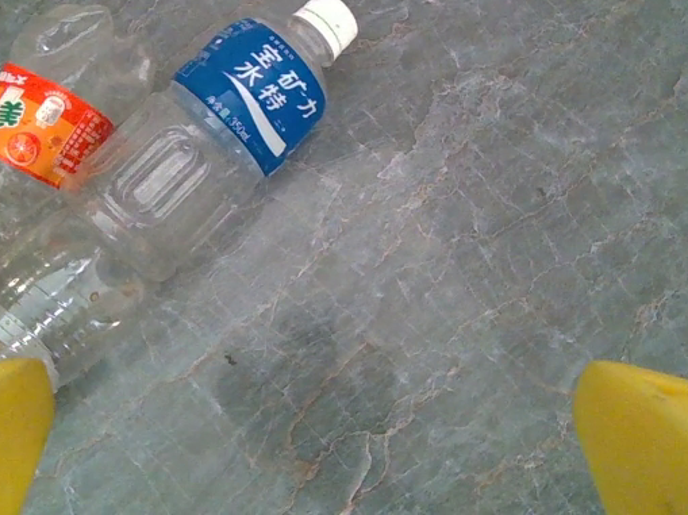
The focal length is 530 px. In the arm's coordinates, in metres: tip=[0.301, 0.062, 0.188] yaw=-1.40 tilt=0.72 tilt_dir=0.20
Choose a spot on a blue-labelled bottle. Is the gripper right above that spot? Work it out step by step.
Blue-labelled bottle: pixel (214, 137)
Spot straight below the gripper: (324, 351)
Gap right in the picture ≈ -0.047 m
Gap up in the picture ≈ 0.091 m
Picture right, in the arm's axes = (cos(yaw), sin(yaw)) = (cos(-1.40), sin(-1.40)) = (0.170, -0.985)
Picture up, in the arm's axes = (-sin(yaw), cos(yaw)) = (0.985, 0.170)
Move = gap right × picture right + gap up × picture up = -0.047 × (0.170, -0.985) + 0.091 × (0.985, 0.170) = (0.082, 0.062) m
Goal = tip + move = (0.301, 0.062) + (0.082, 0.062) = (0.383, 0.124) m
Length of the move = √(0.082² + 0.062²) = 0.103 m
Lined up (within 0.02 m)? 0.103 ≥ 0.02, so no
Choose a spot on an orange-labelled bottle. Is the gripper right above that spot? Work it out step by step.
Orange-labelled bottle: pixel (30, 125)
Spot straight below the gripper: (324, 351)
Gap right in the picture ≈ -0.128 m
Gap up in the picture ≈ 0.097 m
Picture right, in the arm's axes = (cos(yaw), sin(yaw)) = (cos(-1.40), sin(-1.40)) = (0.170, -0.985)
Picture up, in the arm's axes = (-sin(yaw), cos(yaw)) = (0.985, 0.170)
Move = gap right × picture right + gap up × picture up = -0.128 × (0.170, -0.985) + 0.097 × (0.985, 0.170) = (0.074, 0.143) m
Goal = tip + move = (0.301, 0.062) + (0.074, 0.143) = (0.375, 0.205) m
Length of the move = √(0.074² + 0.143²) = 0.161 m
Lined up (within 0.02 m)? 0.161 ≥ 0.02, so no
